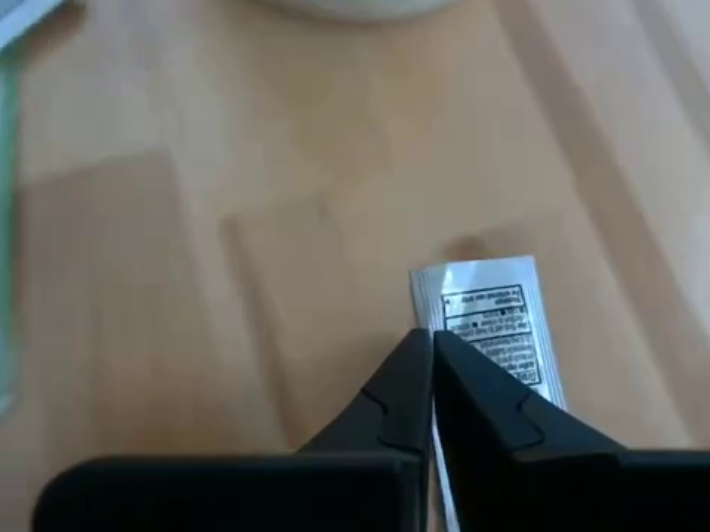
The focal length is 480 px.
between the spot at pixel (284, 161) and the spot at pixel (321, 441) which is further from camera
That would be the spot at pixel (284, 161).
between the spot at pixel (651, 73) and the spot at pixel (48, 223) which is further from camera
That would be the spot at pixel (651, 73).
What's the depth to the tabletop seen at (278, 176)?
I'd estimate 10.6 cm.
